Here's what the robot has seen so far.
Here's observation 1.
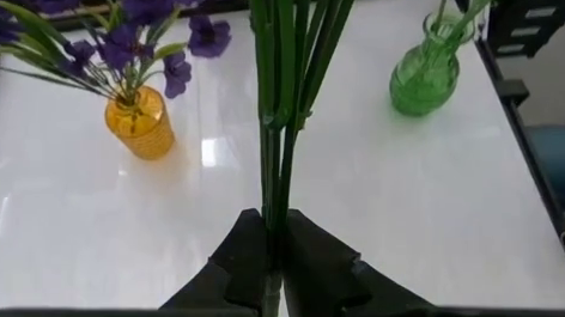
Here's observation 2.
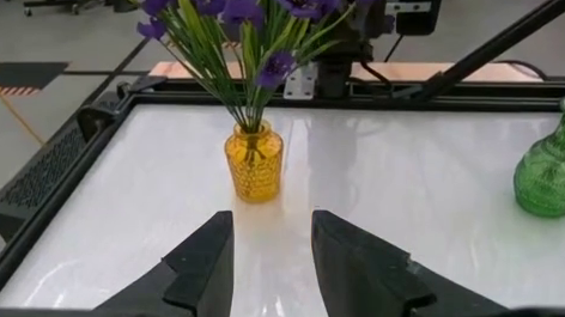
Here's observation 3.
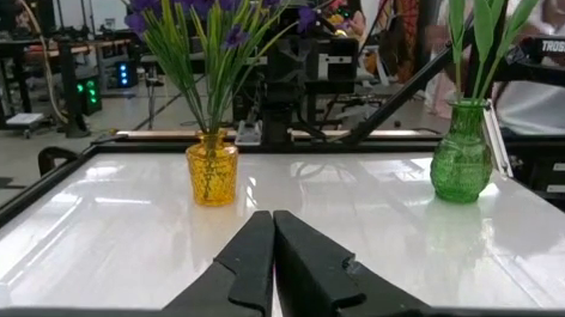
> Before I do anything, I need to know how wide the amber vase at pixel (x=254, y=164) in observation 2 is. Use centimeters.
6.6 centimetres
